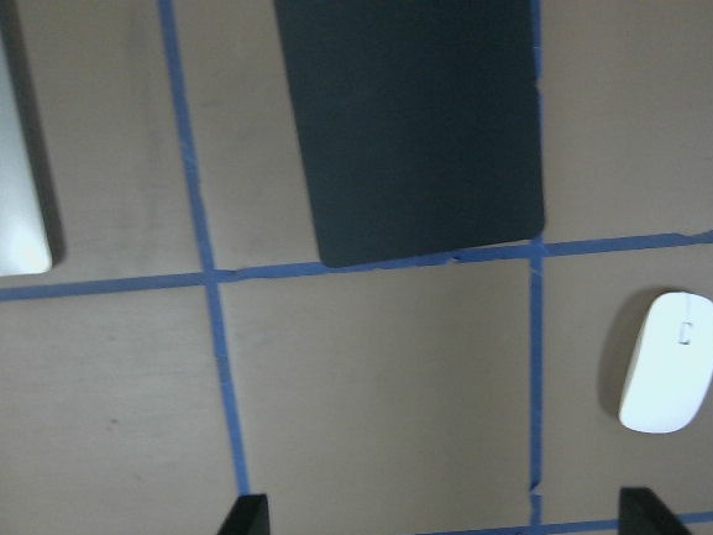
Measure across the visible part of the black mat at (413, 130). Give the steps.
True size ≈ 16.5 cm
Edge pixels: (297, 134), (540, 126)
Apparent size = √((540 - 297)² + (134 - 126)²) = 243 px
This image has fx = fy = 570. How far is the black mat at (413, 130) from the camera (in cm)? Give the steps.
Depth = focal length · true size / apparent size = 570 · 16.5 / 243 = 38.7 cm
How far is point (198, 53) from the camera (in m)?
0.378
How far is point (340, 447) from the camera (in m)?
0.460
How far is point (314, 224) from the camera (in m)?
0.408
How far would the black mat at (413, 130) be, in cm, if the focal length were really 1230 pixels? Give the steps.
Depth = focal length · true size / apparent size = 1230 · 16.5 / 243 = 83.5 cm
